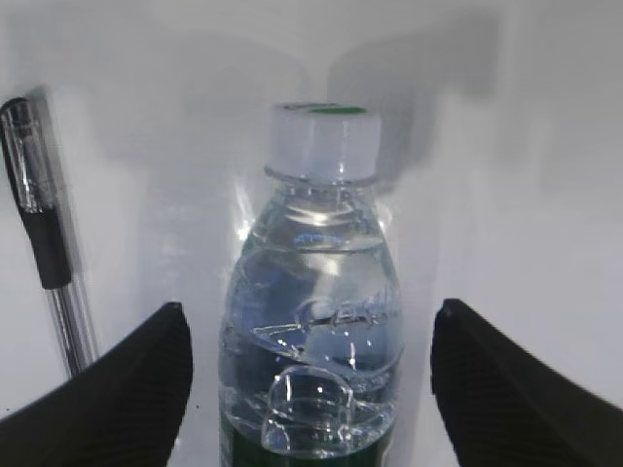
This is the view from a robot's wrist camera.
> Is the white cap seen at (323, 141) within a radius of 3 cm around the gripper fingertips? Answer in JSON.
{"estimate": false}
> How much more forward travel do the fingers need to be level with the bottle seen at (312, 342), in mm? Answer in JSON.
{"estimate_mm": 7}
